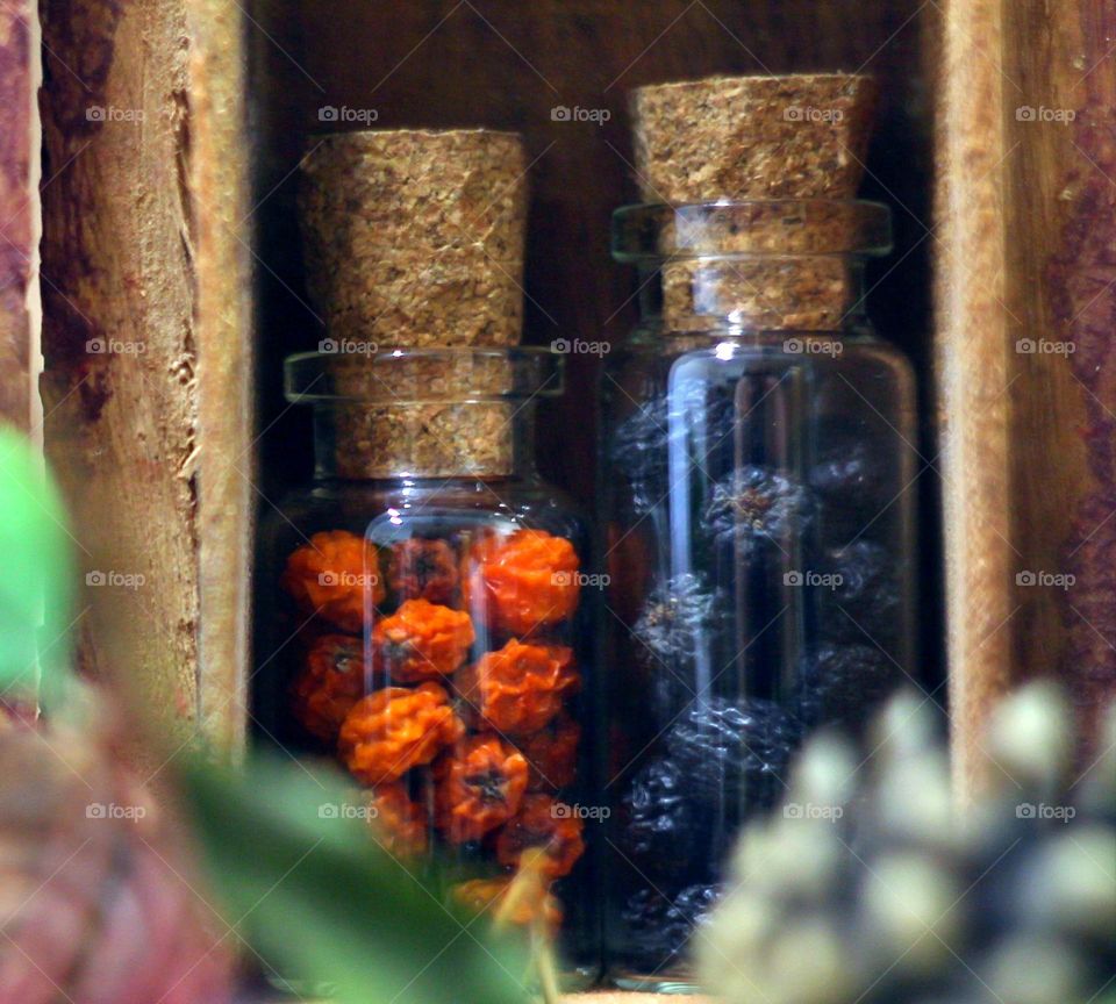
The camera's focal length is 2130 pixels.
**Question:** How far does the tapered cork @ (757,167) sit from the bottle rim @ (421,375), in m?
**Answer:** Roughly 0.027 m in a straight line.

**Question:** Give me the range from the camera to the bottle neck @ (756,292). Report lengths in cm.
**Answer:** The bottle neck @ (756,292) sits about 14.8 cm away.

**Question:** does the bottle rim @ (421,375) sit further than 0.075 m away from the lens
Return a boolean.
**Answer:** true

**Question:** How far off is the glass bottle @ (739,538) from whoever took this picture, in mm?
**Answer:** The camera is 147 mm from the glass bottle @ (739,538).

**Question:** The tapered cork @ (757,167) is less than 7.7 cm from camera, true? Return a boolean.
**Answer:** false

